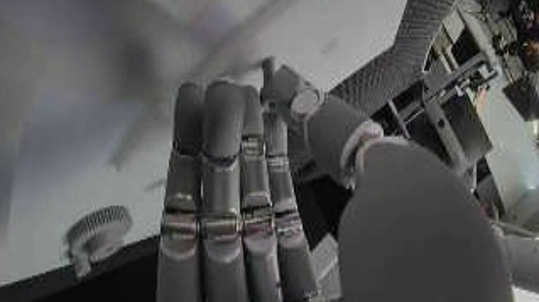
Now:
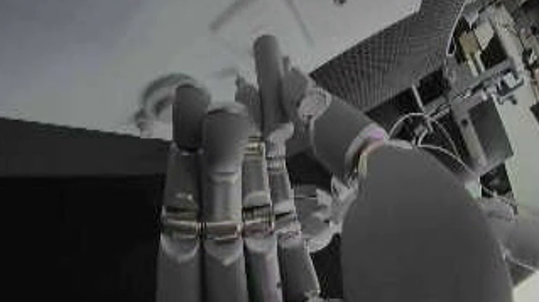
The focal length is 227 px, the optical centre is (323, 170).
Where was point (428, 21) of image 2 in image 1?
[405, 41]
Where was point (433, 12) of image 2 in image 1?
[411, 32]
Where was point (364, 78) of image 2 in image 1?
hidden
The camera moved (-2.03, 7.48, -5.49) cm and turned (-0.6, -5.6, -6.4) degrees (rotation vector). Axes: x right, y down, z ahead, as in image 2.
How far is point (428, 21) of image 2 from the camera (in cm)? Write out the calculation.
In image 1: (405, 41)
Lens distortion: too large to triangulate
Depth by eye ≈ 33.6 cm
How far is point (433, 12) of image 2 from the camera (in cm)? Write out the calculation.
In image 1: (411, 32)
Lens distortion: too large to triangulate
Depth by eye ≈ 31.5 cm
